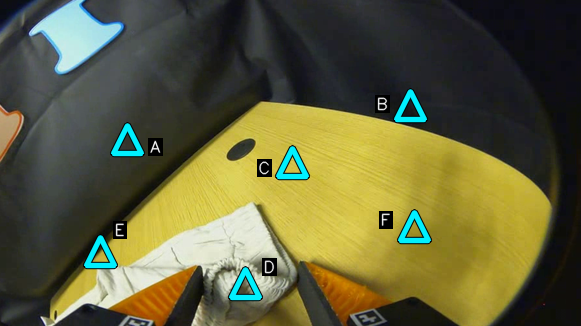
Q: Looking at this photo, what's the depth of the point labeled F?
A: Around 14cm.
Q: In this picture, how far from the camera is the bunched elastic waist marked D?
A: Somewhere near 12cm.
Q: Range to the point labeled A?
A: Estimated at 30cm.
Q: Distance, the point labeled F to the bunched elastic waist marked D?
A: Around 14cm, point to point.
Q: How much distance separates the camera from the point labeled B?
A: Estimated at 45cm.
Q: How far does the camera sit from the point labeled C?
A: That's 26cm.
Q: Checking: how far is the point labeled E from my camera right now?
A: The camera is 28cm from the point labeled E.
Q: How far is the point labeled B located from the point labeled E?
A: ~84cm
